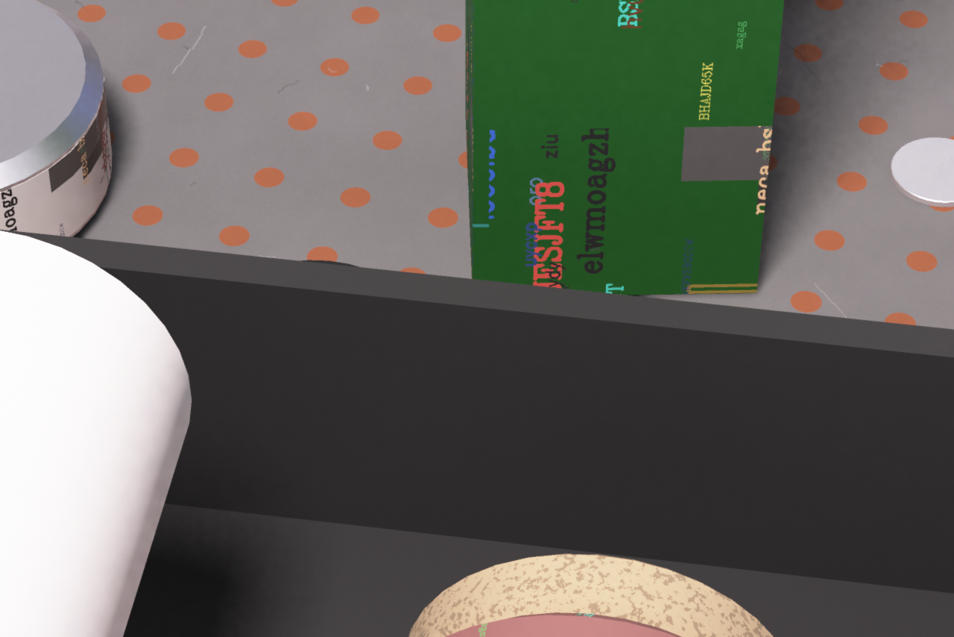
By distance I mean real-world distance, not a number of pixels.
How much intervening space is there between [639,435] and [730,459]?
2.0 cm

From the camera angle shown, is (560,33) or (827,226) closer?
(560,33)

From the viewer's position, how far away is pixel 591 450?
648mm

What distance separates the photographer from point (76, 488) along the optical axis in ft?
1.700

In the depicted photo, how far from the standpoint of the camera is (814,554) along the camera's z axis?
0.660 m

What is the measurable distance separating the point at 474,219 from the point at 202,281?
10.4cm

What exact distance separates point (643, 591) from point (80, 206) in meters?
0.240

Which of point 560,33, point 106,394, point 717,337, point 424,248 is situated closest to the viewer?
point 106,394

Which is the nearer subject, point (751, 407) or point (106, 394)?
point (106, 394)

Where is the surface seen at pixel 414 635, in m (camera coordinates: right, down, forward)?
(-0.012, 0.061, 0.578)

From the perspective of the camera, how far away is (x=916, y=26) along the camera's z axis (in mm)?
812

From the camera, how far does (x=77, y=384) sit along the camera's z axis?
1.741ft

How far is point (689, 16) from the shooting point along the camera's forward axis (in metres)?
0.674

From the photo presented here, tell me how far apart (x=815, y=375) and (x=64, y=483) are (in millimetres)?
178

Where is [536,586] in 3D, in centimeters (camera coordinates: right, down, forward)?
(1.1, 5.0, 55.8)

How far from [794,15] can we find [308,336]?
233 mm

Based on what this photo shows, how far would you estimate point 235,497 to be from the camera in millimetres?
675

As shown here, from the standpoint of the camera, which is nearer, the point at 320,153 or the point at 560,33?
the point at 560,33

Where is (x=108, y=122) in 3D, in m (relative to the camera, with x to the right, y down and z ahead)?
(-0.093, -0.049, 0.757)

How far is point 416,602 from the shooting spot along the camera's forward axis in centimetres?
65.9

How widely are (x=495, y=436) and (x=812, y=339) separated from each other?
7.6cm

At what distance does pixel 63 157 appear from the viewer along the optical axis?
726 millimetres

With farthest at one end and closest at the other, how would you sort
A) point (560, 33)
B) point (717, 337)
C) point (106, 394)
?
point (560, 33)
point (717, 337)
point (106, 394)
